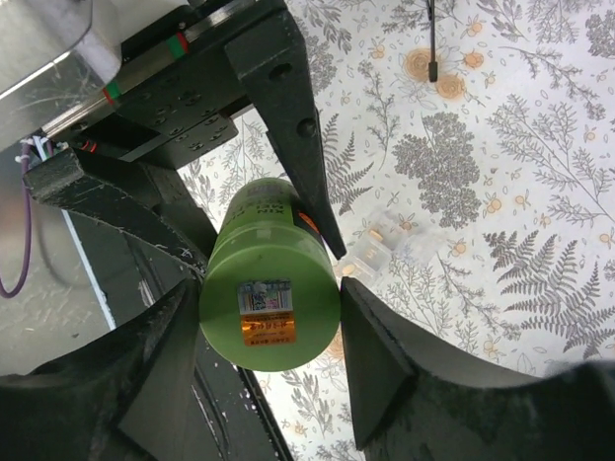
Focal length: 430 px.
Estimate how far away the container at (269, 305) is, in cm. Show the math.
True size ≈ 4.1 cm
Edge pixels: (207, 274), (332, 274)
Size in pixels = 332 - 207 = 125 px
Distance from the camera = focal length * true size / size in pixels = 430 * 4.1 / 125 = 14.1 cm
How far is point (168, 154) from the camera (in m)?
0.196
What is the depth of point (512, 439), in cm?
4.4
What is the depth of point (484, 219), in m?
0.459
